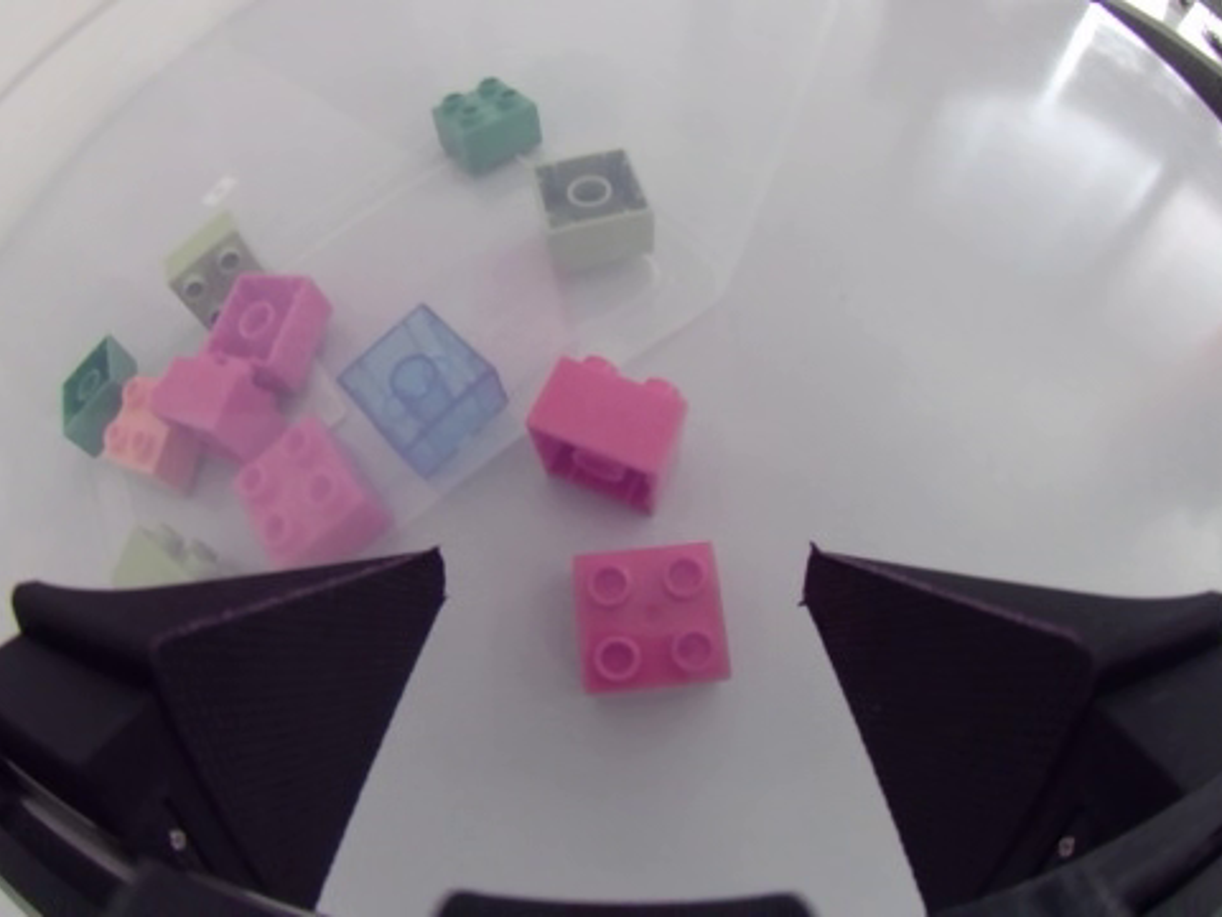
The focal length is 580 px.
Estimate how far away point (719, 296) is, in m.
0.18
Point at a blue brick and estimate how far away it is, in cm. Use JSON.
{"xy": [423, 385], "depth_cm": 14.0}
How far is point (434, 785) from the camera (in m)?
0.12
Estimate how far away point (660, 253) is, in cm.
18.4
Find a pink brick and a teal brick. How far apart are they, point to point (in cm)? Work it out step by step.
Pink brick: pixel (650, 587), depth: about 12.0 cm
Teal brick: pixel (484, 118), depth: about 19.3 cm
Difference across the image: about 16.0 cm
Depth difference = 19.3 - 12.0 = 7.3 cm
Distance = sqrt(difference across the image^2 + depth difference^2) = sqrt(16.0^2 + 7.3^2) = 17.6 cm
